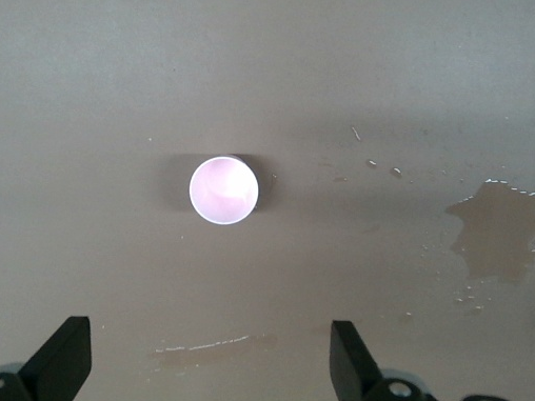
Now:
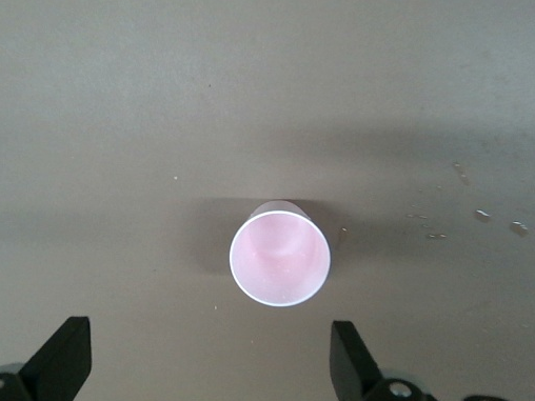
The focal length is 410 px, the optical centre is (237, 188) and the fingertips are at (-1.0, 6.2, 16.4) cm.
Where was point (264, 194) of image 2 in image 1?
[216, 150]
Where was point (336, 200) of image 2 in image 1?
[269, 154]
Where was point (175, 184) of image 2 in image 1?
[149, 144]
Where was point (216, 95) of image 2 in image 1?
[179, 77]
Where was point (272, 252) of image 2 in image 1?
[220, 187]
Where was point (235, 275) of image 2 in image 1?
[193, 202]
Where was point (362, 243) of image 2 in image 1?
[287, 185]
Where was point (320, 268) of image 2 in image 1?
[251, 196]
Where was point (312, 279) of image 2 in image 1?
[247, 205]
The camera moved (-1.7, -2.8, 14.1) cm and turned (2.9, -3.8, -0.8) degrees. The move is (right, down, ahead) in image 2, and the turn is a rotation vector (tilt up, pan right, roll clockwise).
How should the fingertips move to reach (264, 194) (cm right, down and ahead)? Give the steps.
In image 1: (216, 150)
Lens distortion: small
Without the rotation = (216, 150) rotated by (-2.9, 3.8, 0.8) degrees = (244, 171)
Parallax in y = 171 - 194 = -23 px
Pixels from centre = 171 - 188 = -17 px
Depth = (focal length * move down - pixels from centre * move ahead) / parallax = (410 * (-2.8) - (-17) * 14.1) / (-23) = (-1148 - (-239.7)) / (-23) = -908.3 / (-23) = 39.5 cm
Right of the camera = (x - centre x) * depth / focal length = (264 - 237) * 39.5 / 410 = 2.6 cm
Down from the camera = (y - centre y) * depth / focal length = (194 - 188) * 39.5 / 410 = 0.6 cm
From the fingertips = (right, down, depth) - fingertips = (2.6, 0.6, 39.5) - (-1.0, 6.2, 16.4) = (3.6, -5.6, 23.1) cm
Would the fingertips close on that exact spot? no
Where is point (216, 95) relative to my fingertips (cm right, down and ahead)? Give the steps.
In image 1: (179, 77)
Lens distortion: small
Without the rotation = (179, 77) rotated by (-2.9, 3.8, 0.8) degrees = (208, 99)
Parallax in x = 208 - 216 = -8 px, too small to triangulate
Estimated depth: about 37.1 cm
Right of the camera = (x - centre x) * depth / focal length = (216 - 237) * 37.1 / 410 = -1.9 cm
Down from the camera = (y - centre y) * depth / focal length = (95 - 188) * 37.1 / 410 = -8.4 cm
From the fingertips = (right, down, depth) - fingertips = (-1.9, -8.4, 37.1) - (-1.0, 6.2, 16.4) = (-0.9, -14.6, 20.7) cm
Would the fingertips close on that exact spot? no
